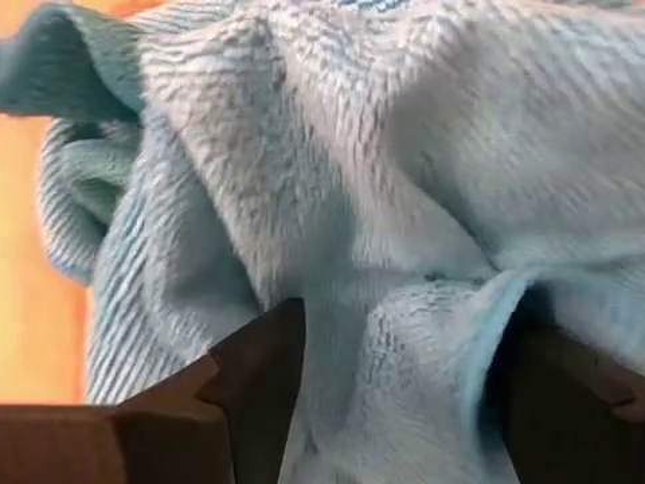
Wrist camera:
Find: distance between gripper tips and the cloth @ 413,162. Around 4.2 cm to the cloth @ 413,162.
